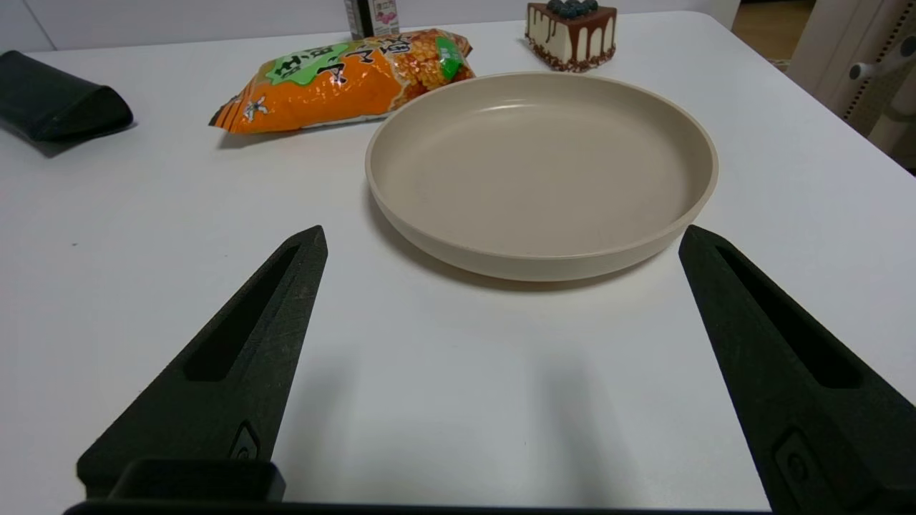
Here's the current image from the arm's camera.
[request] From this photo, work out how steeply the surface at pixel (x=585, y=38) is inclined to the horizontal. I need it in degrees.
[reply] 83
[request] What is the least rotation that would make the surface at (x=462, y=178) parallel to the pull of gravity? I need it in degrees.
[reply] 87
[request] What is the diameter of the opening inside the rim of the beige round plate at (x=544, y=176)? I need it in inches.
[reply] 8
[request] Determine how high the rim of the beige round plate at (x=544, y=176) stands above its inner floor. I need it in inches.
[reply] 1
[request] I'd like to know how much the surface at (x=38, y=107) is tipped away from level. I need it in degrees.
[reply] 18
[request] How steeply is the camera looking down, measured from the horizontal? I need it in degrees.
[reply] 42
